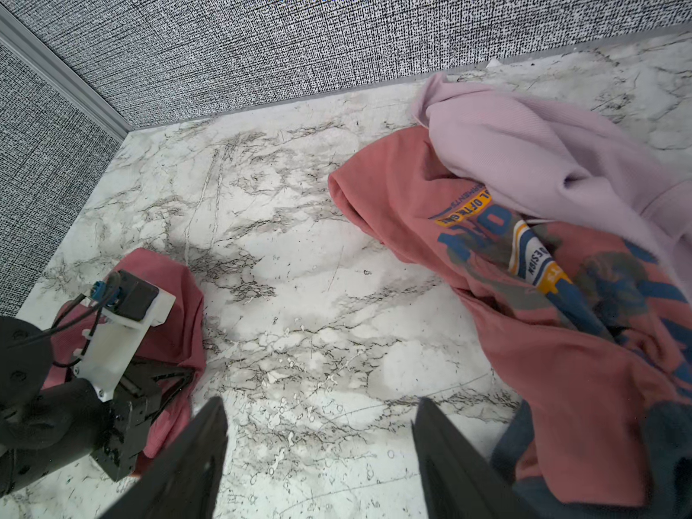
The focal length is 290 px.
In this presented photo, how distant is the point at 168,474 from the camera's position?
0.062 m

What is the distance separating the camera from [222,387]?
1.033 feet

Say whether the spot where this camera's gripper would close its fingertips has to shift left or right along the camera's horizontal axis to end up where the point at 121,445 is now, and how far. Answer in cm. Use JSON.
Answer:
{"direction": "left", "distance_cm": 16.4}

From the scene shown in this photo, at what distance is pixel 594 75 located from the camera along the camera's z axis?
1.084 feet

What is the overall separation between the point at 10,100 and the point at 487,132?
825 millimetres

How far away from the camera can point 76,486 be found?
0.318 metres

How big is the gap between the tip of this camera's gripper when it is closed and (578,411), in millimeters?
133

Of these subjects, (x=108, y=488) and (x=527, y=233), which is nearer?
(x=527, y=233)

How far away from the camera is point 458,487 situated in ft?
0.230

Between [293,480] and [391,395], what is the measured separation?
111 mm

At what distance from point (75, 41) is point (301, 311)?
0.646 m

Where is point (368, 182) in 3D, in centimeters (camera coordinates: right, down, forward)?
(2.2, -7.6, 30.6)

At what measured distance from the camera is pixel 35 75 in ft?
1.725

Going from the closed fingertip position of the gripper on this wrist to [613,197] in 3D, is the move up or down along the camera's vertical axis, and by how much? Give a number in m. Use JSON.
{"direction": "up", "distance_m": 0.075}

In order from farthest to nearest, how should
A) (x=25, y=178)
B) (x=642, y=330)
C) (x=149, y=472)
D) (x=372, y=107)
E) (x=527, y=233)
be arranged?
(x=25, y=178) > (x=372, y=107) > (x=527, y=233) > (x=642, y=330) > (x=149, y=472)

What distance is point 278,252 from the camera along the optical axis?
14.43 inches

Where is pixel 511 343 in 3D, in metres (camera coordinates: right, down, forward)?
(0.098, 0.047, 0.185)

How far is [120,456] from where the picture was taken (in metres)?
0.215

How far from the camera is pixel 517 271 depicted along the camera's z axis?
0.215 m

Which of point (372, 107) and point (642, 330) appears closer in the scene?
point (642, 330)

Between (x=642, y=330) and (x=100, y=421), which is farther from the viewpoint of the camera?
(x=100, y=421)

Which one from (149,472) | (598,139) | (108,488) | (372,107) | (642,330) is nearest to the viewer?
(149,472)

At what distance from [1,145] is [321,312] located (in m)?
0.698

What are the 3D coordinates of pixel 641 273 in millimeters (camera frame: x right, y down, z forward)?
(148, 6, 160)

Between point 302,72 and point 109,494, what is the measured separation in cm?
57.7

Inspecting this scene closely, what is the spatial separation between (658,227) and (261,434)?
0.354 m

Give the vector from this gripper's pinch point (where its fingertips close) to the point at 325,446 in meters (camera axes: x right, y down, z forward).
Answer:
(-0.011, 0.109, 0.168)
